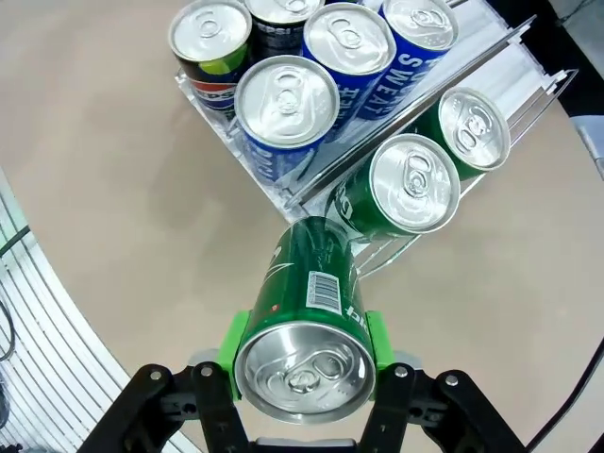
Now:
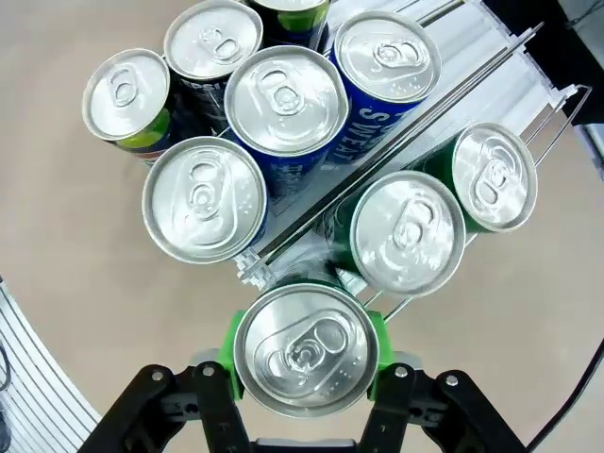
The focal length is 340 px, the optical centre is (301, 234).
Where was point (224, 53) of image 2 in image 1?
[294, 7]
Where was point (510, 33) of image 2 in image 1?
[507, 26]
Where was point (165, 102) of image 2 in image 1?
[247, 38]
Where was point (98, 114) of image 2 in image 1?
[181, 41]
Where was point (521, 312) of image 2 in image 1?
[522, 265]
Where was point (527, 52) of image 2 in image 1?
[522, 43]
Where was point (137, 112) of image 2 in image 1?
[219, 43]
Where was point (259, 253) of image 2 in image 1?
[294, 194]
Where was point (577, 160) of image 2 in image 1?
[567, 138]
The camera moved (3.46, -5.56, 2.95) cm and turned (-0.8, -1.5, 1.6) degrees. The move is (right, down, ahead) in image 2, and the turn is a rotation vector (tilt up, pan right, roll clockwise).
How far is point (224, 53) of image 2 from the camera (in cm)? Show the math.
Same point in image 1: (294, 7)
Lens distortion: too large to triangulate
Depth ≈ 14.9 cm
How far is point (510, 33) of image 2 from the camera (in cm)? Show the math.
Same point in image 1: (507, 26)
Lens distortion: too large to triangulate
Depth ≈ 27.8 cm
